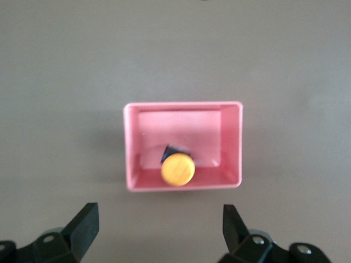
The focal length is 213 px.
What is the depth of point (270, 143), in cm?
34.1
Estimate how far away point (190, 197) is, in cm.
34.1
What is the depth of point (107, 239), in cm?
33.8
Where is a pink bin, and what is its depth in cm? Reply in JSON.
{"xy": [183, 107], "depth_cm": 28.4}
